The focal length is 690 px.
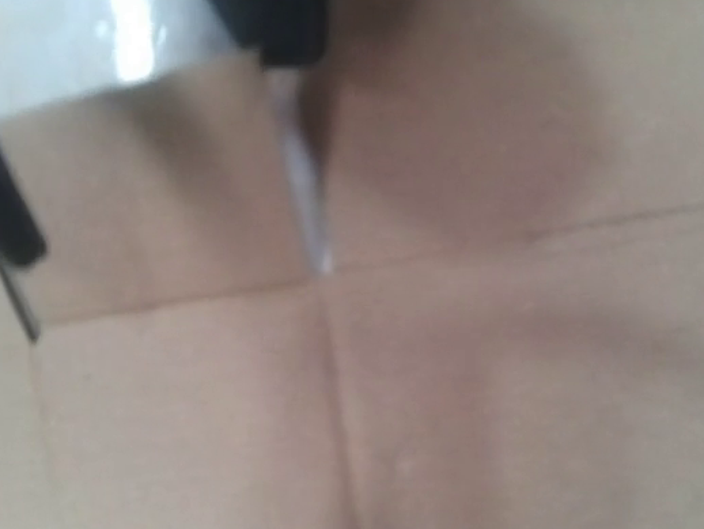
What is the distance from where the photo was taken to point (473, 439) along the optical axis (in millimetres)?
117

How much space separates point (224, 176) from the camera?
0.12 m

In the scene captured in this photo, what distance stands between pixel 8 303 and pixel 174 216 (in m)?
0.04

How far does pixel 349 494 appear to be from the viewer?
0.394 feet

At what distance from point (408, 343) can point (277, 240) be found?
2.9 centimetres

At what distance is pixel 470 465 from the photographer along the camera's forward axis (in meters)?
0.12

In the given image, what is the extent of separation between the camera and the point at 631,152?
4.46 inches

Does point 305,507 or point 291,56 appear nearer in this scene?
point 291,56

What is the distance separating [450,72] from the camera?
4.70 inches

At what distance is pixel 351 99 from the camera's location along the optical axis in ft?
0.40

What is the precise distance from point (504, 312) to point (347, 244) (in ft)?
0.10

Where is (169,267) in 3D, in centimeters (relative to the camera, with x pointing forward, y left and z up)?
(12.6, 3.4, 0.0)

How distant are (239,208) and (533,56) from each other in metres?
0.06

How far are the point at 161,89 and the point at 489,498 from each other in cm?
9.1

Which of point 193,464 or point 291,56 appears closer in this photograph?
point 291,56

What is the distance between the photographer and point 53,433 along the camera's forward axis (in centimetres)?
13.3

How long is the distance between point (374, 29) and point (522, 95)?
2.9 cm

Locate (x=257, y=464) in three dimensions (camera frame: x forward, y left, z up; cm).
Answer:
(12.4, 1.7, -3.7)

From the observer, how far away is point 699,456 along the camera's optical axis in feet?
0.36

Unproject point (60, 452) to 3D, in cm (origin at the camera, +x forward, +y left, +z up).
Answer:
(13.3, 6.0, -3.8)
